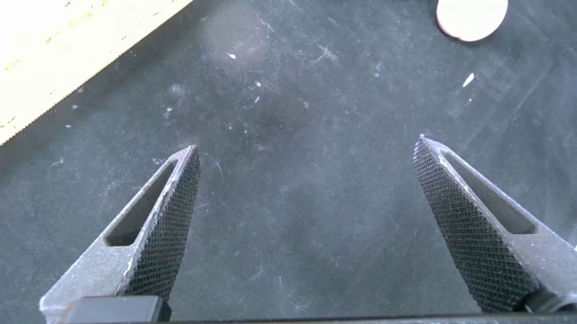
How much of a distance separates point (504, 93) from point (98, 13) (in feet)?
1.358

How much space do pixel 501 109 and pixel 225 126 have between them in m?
0.309

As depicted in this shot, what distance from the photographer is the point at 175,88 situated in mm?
269

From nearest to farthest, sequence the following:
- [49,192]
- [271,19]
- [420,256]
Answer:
[49,192] < [420,256] < [271,19]

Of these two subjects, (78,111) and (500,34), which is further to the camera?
(500,34)

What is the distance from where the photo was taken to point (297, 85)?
291 mm

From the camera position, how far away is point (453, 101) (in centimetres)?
31.9

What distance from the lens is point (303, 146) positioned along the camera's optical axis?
0.279 m

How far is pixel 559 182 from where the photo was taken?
0.321 metres

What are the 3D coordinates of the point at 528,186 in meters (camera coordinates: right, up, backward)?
(0.267, -0.028, -0.313)

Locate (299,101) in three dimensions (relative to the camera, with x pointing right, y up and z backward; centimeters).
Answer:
(1.7, 5.9, -28.8)

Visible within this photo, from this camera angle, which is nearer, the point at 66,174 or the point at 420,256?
the point at 66,174

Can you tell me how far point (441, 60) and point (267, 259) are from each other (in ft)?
0.945

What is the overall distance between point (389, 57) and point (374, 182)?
0.141 meters

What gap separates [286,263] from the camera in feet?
0.833

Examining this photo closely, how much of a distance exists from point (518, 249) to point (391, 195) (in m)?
0.216

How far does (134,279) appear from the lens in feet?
0.229

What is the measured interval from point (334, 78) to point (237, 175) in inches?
5.56

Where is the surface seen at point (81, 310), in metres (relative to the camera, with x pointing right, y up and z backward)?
(-0.042, -0.031, -0.060)

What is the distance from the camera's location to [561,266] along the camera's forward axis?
0.069m

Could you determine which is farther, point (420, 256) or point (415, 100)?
point (415, 100)

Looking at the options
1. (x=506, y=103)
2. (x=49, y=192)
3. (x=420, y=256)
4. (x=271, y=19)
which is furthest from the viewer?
(x=506, y=103)

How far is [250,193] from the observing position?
261 millimetres
